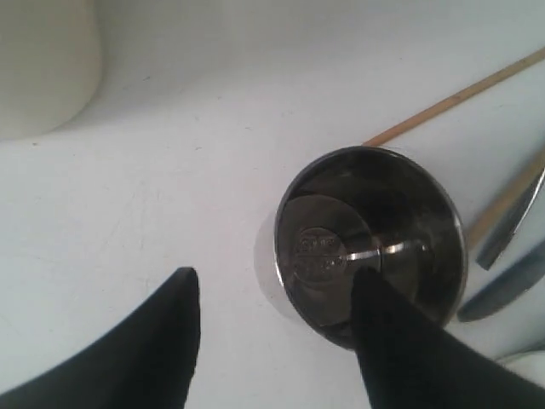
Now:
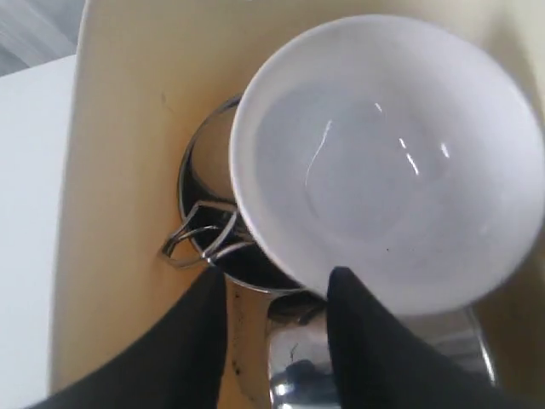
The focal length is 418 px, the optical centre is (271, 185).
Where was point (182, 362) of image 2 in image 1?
on the gripper
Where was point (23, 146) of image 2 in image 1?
out of view
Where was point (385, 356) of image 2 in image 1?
on the gripper
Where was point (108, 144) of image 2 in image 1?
out of view
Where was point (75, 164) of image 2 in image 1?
out of view
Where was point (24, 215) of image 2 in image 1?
out of view
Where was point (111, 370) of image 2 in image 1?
on the gripper
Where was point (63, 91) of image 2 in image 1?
out of view
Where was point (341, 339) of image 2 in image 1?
on the gripper
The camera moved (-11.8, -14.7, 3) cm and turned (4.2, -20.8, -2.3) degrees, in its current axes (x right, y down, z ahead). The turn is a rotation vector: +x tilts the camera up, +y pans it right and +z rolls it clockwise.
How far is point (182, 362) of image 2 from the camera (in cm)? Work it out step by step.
In image 1: it moves with the camera, so can't triangulate
Depth by eye ≈ 7.2 cm
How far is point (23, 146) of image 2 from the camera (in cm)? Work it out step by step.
In image 1: out of view, so can't triangulate
Depth by eye ≈ 34.6 cm
